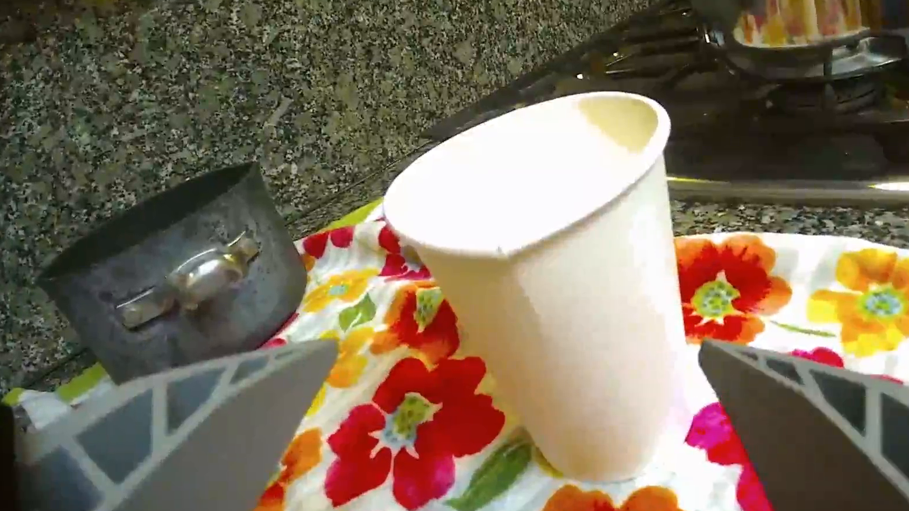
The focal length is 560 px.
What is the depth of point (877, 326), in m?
0.20
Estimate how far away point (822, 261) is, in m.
0.23
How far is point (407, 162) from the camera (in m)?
0.64
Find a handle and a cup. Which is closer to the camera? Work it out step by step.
Handle: pixel (213, 270), depth ≈ 18.7 cm
Cup: pixel (606, 355), depth ≈ 14.6 cm
Depths: 14.6 < 18.7
Answer: cup
